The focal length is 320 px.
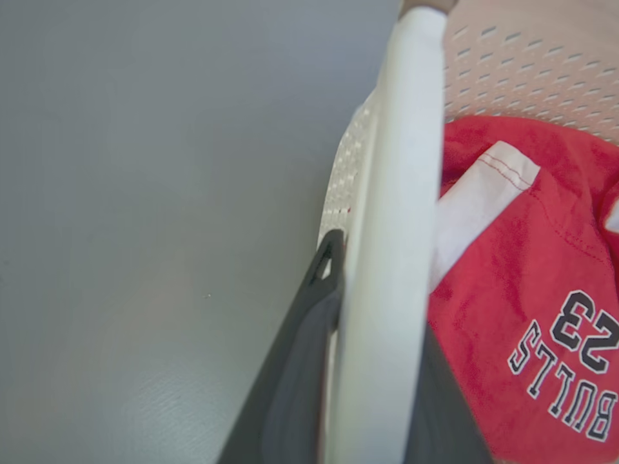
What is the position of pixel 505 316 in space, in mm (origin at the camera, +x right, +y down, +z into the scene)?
(93, 40, 140)

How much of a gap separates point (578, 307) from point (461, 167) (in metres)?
0.093

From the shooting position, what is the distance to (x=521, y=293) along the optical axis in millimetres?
140

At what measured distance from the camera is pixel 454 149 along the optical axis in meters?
0.158

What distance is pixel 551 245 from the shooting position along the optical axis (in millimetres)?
142

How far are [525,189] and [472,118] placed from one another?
4.8 cm

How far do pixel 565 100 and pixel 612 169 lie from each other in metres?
0.055

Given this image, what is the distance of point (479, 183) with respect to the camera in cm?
14.4

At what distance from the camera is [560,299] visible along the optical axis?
0.468 feet

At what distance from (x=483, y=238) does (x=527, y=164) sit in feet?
0.148

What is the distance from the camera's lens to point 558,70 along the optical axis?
13.3 centimetres

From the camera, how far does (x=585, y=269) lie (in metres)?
0.145

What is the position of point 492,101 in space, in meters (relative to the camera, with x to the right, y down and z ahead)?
(0.095, -0.069, 0.153)

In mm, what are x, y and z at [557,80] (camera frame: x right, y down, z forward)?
(123, -75, 139)

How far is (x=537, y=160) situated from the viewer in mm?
158

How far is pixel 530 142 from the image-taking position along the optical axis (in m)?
0.159

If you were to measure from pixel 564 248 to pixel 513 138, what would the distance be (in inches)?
2.49

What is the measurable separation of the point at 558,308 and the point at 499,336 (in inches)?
1.44
